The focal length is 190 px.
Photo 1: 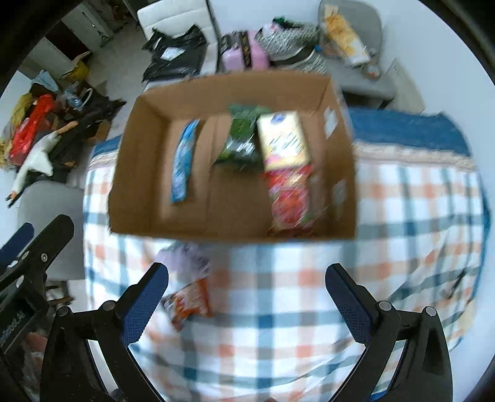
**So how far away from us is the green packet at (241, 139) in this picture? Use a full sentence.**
The camera is separated from the green packet at (241, 139) by 28.7 cm.

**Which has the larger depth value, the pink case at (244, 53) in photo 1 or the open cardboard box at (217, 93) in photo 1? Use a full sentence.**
As for the pink case at (244, 53) in photo 1 and the open cardboard box at (217, 93) in photo 1, the farther away is the pink case.

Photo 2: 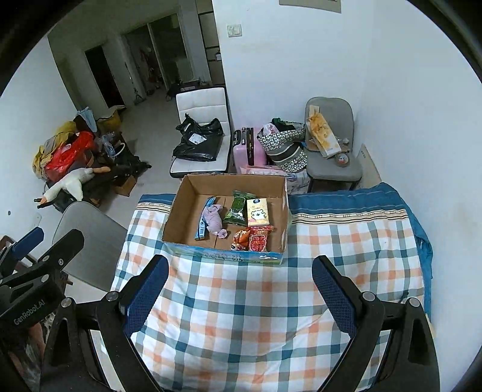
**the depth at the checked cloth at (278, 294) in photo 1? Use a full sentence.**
By my estimate, the checked cloth at (278, 294) in photo 1 is 28.5 cm from the camera.

